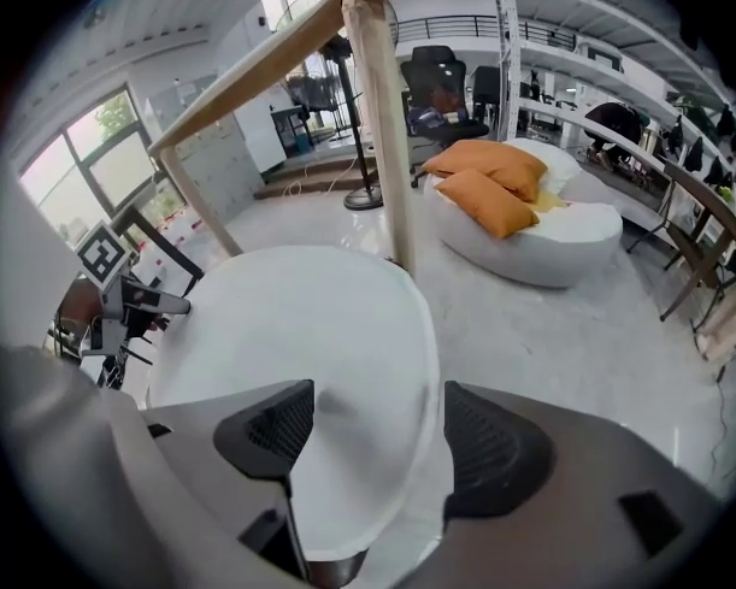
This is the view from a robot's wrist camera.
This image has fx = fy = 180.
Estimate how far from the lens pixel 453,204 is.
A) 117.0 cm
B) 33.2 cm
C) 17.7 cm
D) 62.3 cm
D
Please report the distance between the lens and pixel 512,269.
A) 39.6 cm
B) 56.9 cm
B
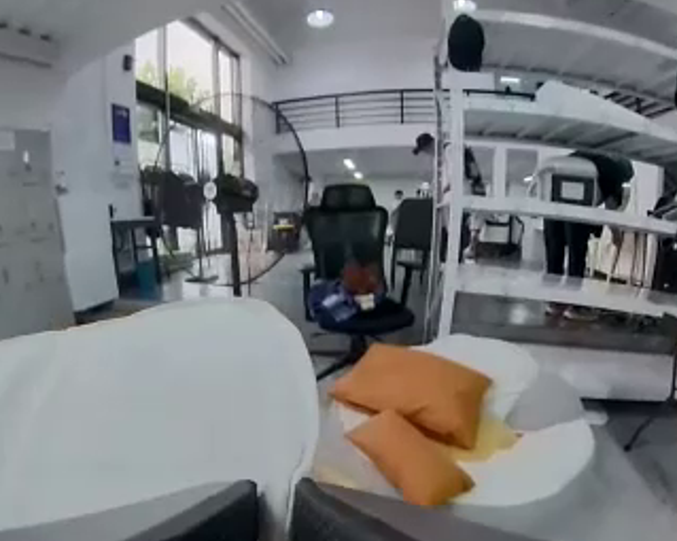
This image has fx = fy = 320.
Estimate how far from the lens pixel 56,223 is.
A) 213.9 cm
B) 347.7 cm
A
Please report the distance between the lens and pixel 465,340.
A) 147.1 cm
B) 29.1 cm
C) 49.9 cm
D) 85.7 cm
A
